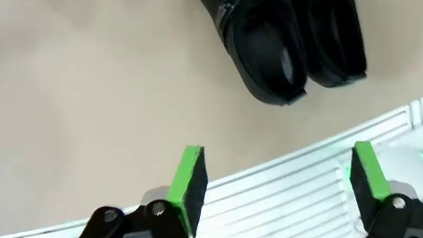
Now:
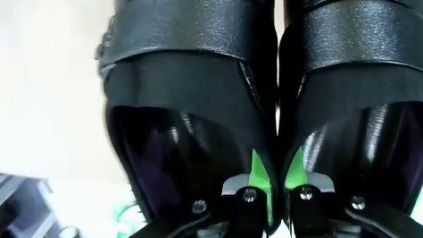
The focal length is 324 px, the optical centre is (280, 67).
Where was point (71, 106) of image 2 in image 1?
out of view
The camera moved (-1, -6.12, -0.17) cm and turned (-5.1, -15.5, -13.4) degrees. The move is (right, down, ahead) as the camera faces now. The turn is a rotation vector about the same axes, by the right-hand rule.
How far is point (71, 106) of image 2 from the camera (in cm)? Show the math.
In image 1: out of view, so can't triangulate
Depth ≈ 41.3 cm
